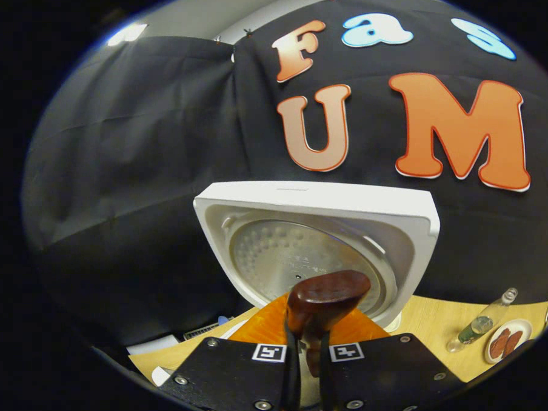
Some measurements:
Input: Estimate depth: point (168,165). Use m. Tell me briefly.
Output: 0.707 m or so.
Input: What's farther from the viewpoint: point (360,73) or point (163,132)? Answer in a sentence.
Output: Point (163,132), it's more distant.
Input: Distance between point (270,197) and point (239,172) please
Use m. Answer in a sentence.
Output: It comes to 0.793 m.
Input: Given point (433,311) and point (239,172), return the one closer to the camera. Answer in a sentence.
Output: It's point (433,311).
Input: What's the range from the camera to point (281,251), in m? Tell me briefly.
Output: Somewhere near 0.170 m.
